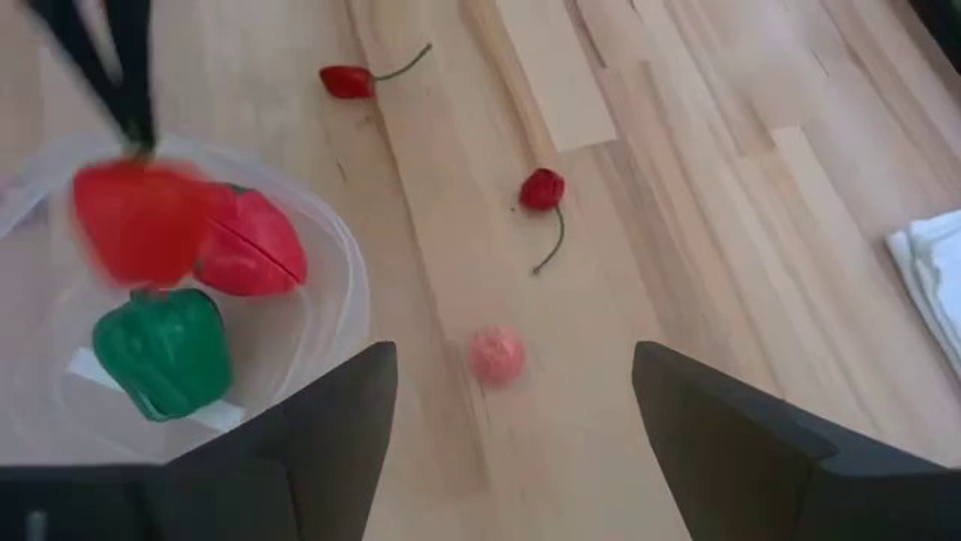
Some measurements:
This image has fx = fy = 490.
To get the red chili near x=349, y=80 farther from the gripper, should someone slide it right or left in the camera image?
Answer: left
Sweeping your gaze from the left side of the picture, which of the red chili near x=349, y=80 or the green pepper near x=162, y=353 would you notice earlier?
Answer: the green pepper
To make 'the green pepper near x=162, y=353 is ___ the camera than the red chili near x=349, y=80' true, which would you put in the blank, farther from or closer to?
Answer: closer to
